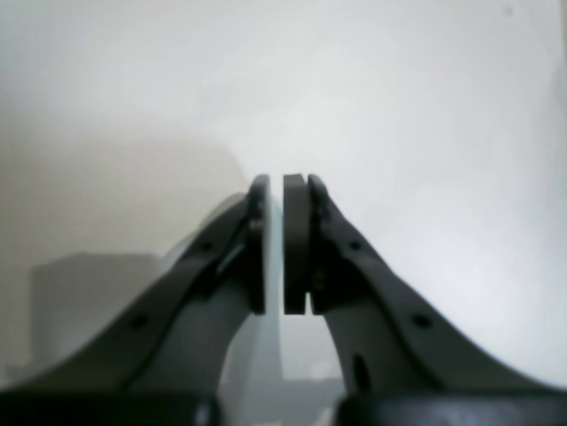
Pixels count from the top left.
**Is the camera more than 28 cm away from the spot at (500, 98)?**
no

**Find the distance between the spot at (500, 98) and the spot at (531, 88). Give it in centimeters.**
1.7 cm

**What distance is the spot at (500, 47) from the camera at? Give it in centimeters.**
14.1 cm

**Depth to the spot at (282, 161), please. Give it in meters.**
0.132 m

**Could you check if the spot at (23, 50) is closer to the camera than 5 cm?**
no

